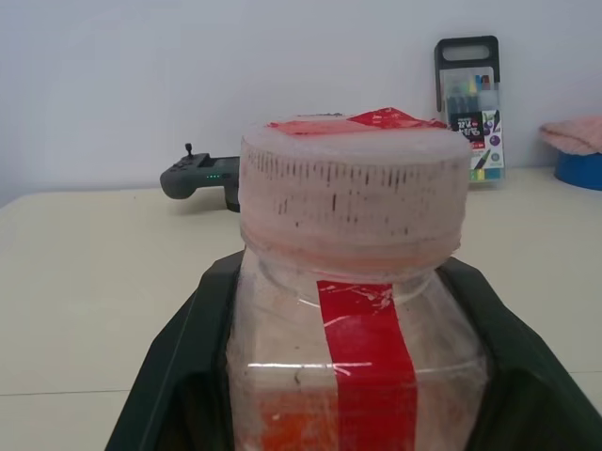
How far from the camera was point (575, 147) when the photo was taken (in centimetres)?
47.8

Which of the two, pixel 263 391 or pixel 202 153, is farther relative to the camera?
pixel 202 153

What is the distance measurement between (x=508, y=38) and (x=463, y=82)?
0.104 m

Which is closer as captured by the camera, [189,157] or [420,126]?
[420,126]

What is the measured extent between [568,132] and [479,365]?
1.832 ft

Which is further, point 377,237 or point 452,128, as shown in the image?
point 452,128

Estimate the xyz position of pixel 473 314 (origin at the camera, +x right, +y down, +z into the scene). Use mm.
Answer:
(31, 16, 66)

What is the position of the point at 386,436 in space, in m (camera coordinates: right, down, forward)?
(0.014, 0.036, 0.062)

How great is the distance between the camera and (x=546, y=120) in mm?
562

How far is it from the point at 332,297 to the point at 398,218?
18mm

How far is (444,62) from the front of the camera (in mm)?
511

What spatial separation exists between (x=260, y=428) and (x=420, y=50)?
22.83 inches

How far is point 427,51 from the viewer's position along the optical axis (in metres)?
0.532

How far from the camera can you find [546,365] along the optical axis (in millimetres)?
62

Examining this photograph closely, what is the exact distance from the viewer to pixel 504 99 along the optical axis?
55.4cm

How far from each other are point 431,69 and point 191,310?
57.5 cm

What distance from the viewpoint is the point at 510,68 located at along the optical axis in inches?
21.16

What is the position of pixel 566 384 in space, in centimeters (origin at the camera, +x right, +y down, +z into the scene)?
(4.4, 2.6, 6.1)

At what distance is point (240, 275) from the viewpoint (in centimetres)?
7.6

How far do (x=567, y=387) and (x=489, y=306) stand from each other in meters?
0.017

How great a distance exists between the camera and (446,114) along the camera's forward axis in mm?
502
